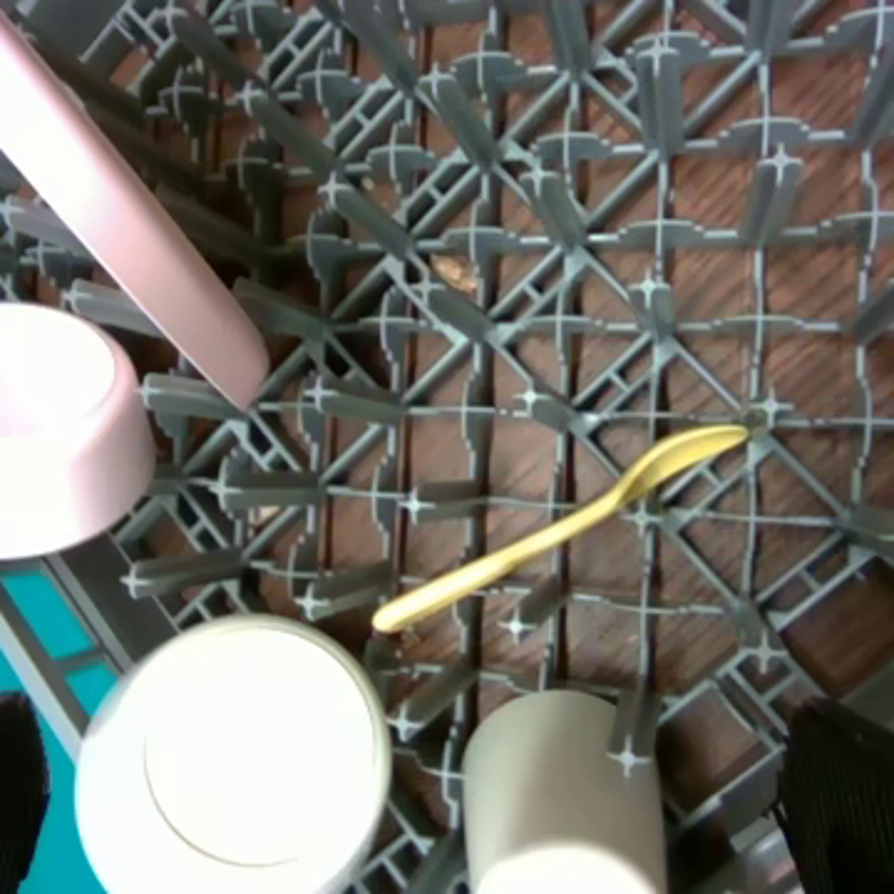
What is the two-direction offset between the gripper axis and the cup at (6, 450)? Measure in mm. 152 millimetres to the left / 56 millimetres down
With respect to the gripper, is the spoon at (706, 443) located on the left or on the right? right
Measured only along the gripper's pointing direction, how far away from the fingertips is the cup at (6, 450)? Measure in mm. 199 millimetres
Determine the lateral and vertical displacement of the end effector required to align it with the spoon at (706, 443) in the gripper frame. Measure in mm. 112 millimetres to the right / 56 millimetres down
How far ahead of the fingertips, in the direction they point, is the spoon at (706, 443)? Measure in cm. 20.8 centimetres
